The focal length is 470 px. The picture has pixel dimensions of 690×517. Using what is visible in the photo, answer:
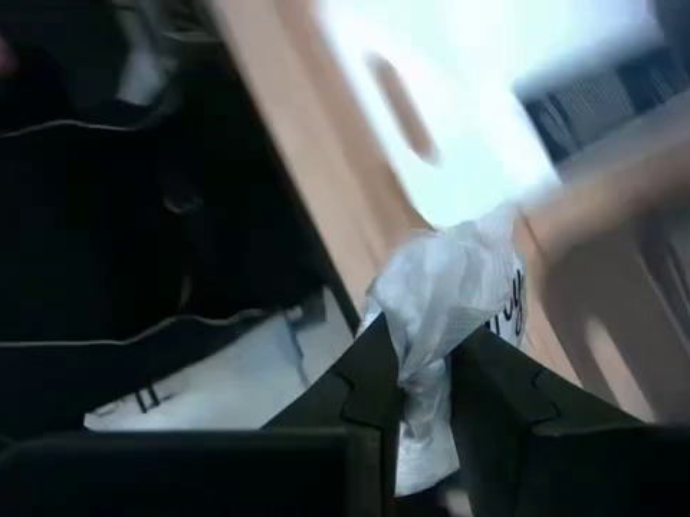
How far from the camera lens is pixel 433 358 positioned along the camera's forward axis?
0.296ft

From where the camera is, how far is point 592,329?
0.172 meters

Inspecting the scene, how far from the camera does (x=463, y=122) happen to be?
0.237m

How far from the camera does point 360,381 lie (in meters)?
0.070

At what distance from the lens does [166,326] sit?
736mm

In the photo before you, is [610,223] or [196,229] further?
[196,229]

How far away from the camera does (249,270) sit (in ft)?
2.574

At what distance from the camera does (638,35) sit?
184 millimetres

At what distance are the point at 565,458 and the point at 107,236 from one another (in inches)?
29.28

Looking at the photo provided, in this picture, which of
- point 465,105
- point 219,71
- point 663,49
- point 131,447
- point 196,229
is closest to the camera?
point 131,447

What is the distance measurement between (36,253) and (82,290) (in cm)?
7.2

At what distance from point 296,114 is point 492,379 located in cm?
34.4

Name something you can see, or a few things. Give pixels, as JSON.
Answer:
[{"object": "white lumpy packet", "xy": [449, 289]}]

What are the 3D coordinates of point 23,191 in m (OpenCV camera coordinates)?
(-0.418, -0.088, 0.645)

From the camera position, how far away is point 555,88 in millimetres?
206

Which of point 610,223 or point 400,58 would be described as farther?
point 400,58

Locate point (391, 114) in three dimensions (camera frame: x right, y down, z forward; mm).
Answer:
(22, -67, 214)
